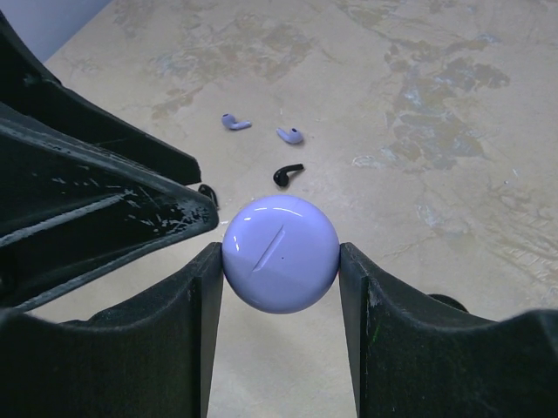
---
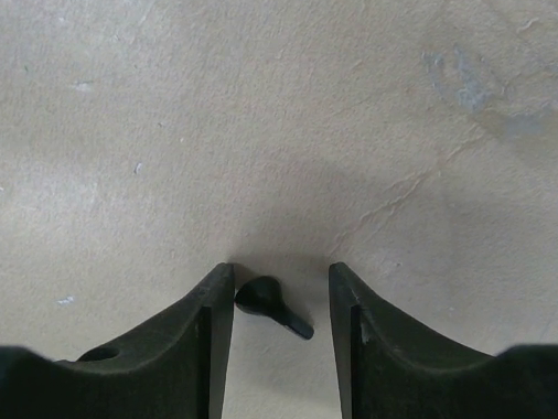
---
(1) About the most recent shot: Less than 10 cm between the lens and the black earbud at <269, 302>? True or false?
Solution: False.
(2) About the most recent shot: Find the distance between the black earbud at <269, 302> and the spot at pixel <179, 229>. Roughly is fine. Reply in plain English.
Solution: The spot at pixel <179, 229> lies at a distance from the black earbud at <269, 302> of about 4 cm.
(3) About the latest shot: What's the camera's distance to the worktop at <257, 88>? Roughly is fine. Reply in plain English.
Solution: The estimated depth of the worktop at <257, 88> from the camera is 13 cm.
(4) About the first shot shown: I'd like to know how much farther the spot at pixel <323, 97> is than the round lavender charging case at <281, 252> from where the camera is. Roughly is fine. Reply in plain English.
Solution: The extra depth of the spot at pixel <323, 97> over the round lavender charging case at <281, 252> is 24 cm.
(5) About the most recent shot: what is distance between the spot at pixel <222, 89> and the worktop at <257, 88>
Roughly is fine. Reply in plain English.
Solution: The distance separating the spot at pixel <222, 89> and the worktop at <257, 88> is roughly 1 cm.
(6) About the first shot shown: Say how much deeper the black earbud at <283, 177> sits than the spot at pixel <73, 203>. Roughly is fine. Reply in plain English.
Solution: The black earbud at <283, 177> is more remote from the camera than the spot at pixel <73, 203> by 23 cm.
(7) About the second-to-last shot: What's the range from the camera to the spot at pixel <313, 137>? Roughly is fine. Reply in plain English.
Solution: The picture puts the spot at pixel <313, 137> at a depth of 36 cm.
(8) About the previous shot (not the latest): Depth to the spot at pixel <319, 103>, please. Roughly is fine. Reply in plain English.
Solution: From the look of it, the spot at pixel <319, 103> is 37 cm from the camera.
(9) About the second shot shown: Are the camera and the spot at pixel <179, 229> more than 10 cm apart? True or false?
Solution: True.
